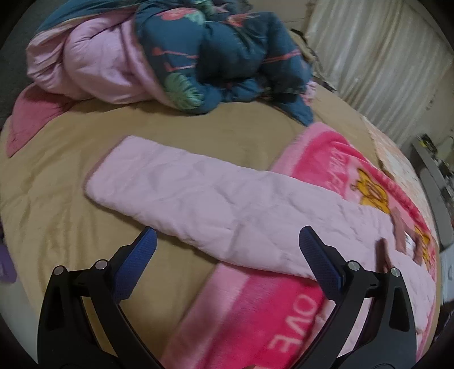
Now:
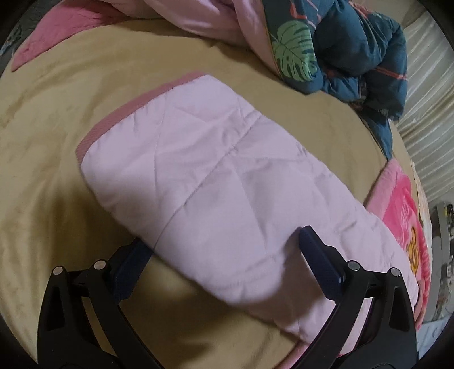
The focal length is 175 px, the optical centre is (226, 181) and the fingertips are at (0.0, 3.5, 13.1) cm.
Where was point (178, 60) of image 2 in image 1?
[116, 128]
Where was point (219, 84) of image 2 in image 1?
[134, 139]
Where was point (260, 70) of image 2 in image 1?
[168, 113]
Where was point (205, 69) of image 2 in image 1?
[130, 130]
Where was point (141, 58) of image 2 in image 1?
[96, 134]
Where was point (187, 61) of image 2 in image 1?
[122, 127]
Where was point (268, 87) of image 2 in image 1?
[174, 123]
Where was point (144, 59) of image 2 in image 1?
[98, 135]
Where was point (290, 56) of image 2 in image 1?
[179, 96]
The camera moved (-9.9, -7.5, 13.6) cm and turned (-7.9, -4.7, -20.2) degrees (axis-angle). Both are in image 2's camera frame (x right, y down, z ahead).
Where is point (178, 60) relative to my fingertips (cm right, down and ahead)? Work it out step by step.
In image 1: (116, 128)
Lens distortion: too large to triangulate
Depth: about 19.9 cm
Right of the camera: about -6.8 cm
Down from the camera: about -17.2 cm
From the fingertips = (right, down, depth) - fingertips = (-6.8, -17.2, 19.9) - (0.0, 3.5, 13.1) = (-6.8, -20.7, 6.8) cm
Between the fingers? no
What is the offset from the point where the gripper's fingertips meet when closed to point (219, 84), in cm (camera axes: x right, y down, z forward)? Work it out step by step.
In image 1: (134, 139)
Lens distortion: too large to triangulate
Depth: about 15.0 cm
Right of the camera: about -0.6 cm
Down from the camera: about -9.3 cm
From the fingertips = (right, down, depth) - fingertips = (-0.6, -9.3, 15.0) - (0.0, 3.5, 13.1) = (-0.6, -12.8, 1.9) cm
Between the fingers? no
